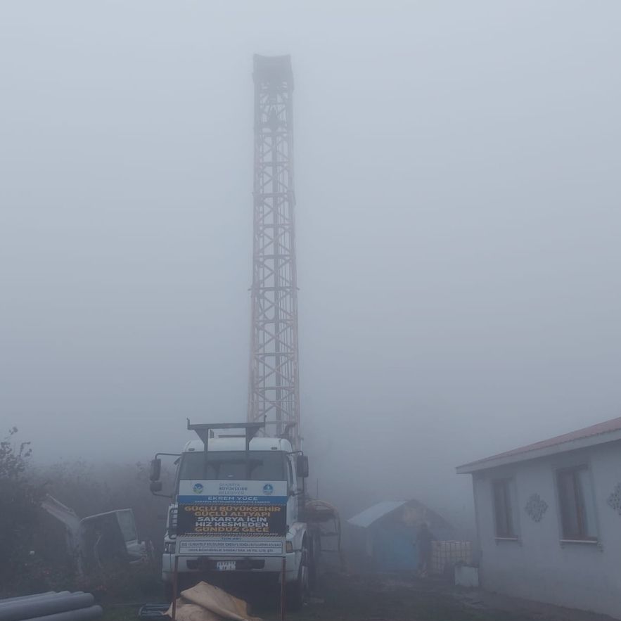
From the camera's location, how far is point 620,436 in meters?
12.6

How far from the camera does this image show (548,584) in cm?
1598

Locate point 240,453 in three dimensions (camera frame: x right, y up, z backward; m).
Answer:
(-1.30, -2.64, -14.37)

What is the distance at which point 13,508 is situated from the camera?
52.8 feet

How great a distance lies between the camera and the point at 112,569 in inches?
644

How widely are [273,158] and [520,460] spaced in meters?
14.2

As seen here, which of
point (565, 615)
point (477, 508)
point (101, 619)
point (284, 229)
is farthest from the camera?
point (284, 229)

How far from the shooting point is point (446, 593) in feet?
63.5

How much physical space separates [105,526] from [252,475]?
242 inches

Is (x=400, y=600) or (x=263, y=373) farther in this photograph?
(x=263, y=373)

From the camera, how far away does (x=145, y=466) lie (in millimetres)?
28366

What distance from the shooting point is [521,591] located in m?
17.5

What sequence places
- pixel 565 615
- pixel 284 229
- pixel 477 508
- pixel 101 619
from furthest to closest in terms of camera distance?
pixel 284 229, pixel 477 508, pixel 565 615, pixel 101 619

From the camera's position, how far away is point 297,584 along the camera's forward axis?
13097 mm

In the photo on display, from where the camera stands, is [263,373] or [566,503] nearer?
[566,503]

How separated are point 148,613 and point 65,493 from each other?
49.0 feet

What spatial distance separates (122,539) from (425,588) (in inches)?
317

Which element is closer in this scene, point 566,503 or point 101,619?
point 101,619

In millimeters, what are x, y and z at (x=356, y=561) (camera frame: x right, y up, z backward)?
(1695, -9316, -28813)

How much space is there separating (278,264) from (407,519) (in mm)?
10700

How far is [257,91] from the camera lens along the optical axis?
89.9ft

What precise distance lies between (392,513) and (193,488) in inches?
640

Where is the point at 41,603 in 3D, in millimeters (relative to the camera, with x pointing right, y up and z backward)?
(-3866, -4210, -11141)
